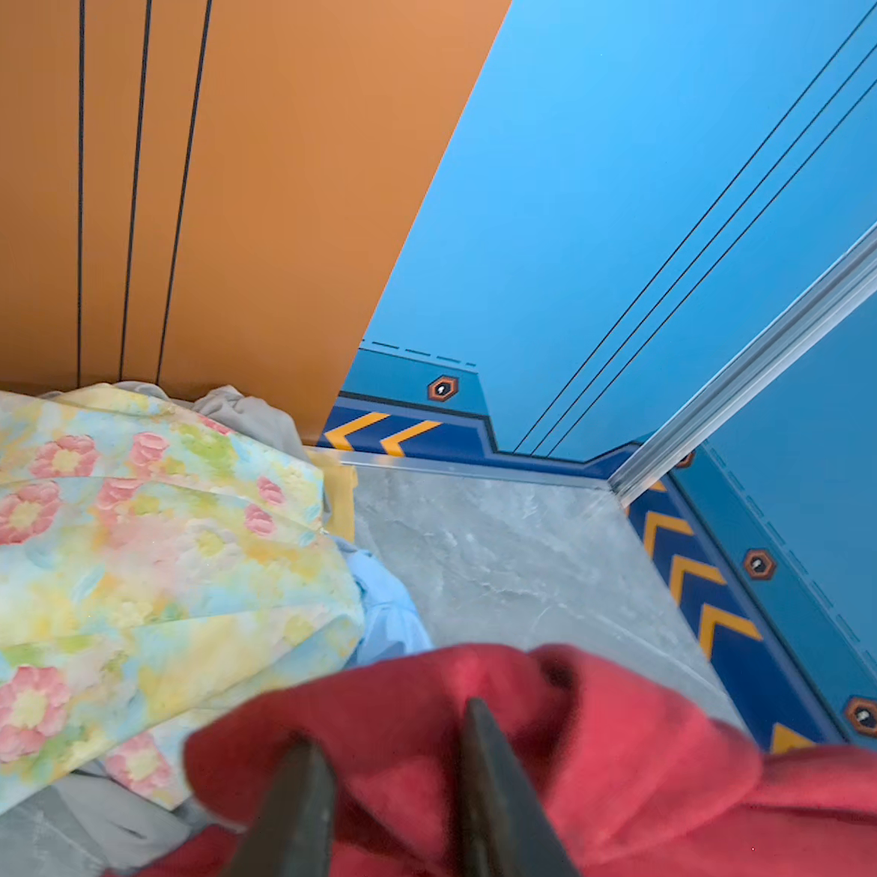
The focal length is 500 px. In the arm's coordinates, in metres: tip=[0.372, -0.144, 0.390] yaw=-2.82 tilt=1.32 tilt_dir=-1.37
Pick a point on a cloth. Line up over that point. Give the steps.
Cloth: at (84, 575)
Where the gripper would land: (396, 731)
Gap right in the picture ≈ -0.106 m
Gap up in the picture ≈ 0.159 m
Picture right, in the arm's axes = (cos(yaw), sin(yaw)) = (cos(-2.82), sin(-2.82)) = (-0.949, -0.316)
Picture up, in the arm's axes = (-sin(yaw), cos(yaw)) = (0.316, -0.949)
Move = gap right × picture right + gap up × picture up = -0.106 × (-0.949, -0.316) + 0.159 × (0.316, -0.949) = (0.151, -0.117) m
Target = tip + move = (0.372, -0.144) + (0.151, -0.117) = (0.523, -0.261) m
Length of the move = √(0.151² + (-0.117)²) = 0.191 m
Already lined up (within 0.02 m)? 0.191 ≥ 0.02, so no
